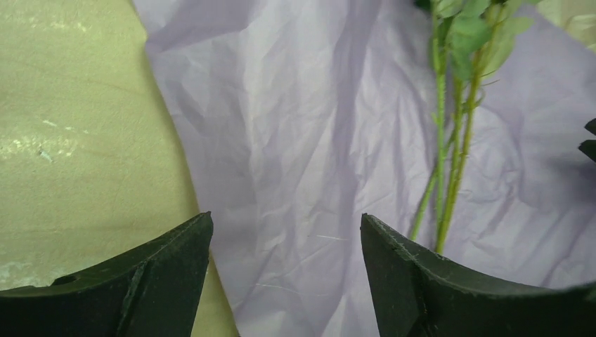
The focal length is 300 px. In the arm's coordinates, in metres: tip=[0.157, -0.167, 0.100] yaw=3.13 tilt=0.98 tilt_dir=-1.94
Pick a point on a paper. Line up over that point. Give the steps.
Paper: pixel (294, 107)
Where the gripper would land: (235, 208)
Gap right in the picture ≈ 0.048 m
Gap up in the picture ≈ 0.083 m
Picture right, in the arm's axes = (cos(yaw), sin(yaw)) = (cos(3.13), sin(3.13)) = (-1.000, 0.012)
Picture up, in the arm's axes = (-sin(yaw), cos(yaw)) = (-0.012, -1.000)
Move = gap right × picture right + gap up × picture up = 0.048 × (-1.000, 0.012) + 0.083 × (-0.012, -1.000) = (-0.049, -0.082) m
Goal = tip + move = (0.157, -0.167) + (-0.049, -0.082) = (0.108, -0.249) m
Distance to move = √((-0.049)² + (-0.082)²) = 0.096 m
Lined up before moving (within 0.02 m)? 0.096 ≥ 0.02, so no
